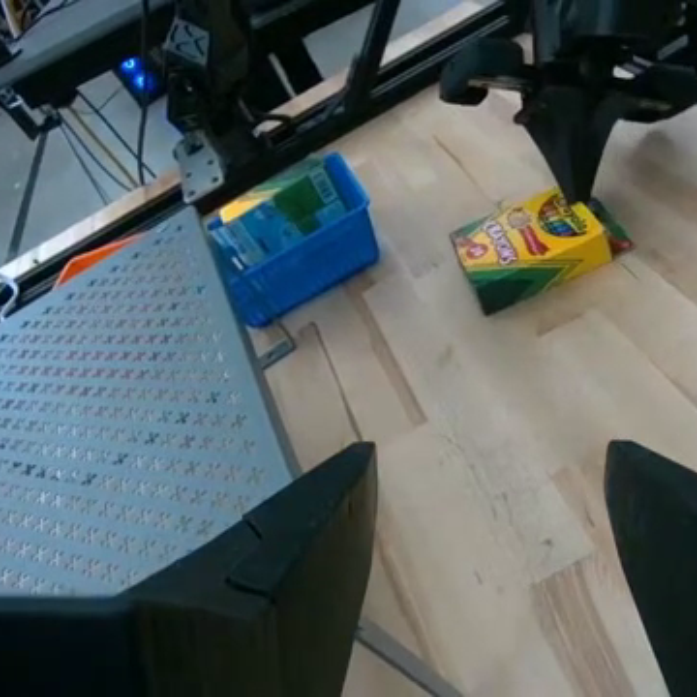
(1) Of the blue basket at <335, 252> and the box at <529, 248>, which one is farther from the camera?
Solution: blue basket
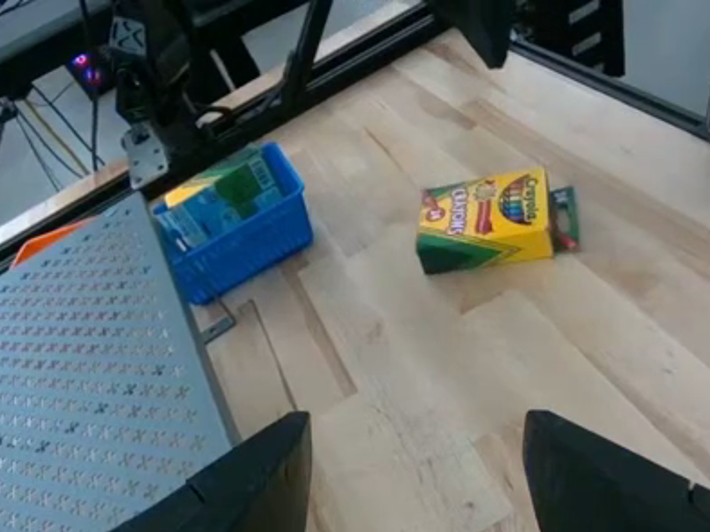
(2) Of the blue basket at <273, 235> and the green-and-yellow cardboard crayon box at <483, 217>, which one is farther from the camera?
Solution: blue basket
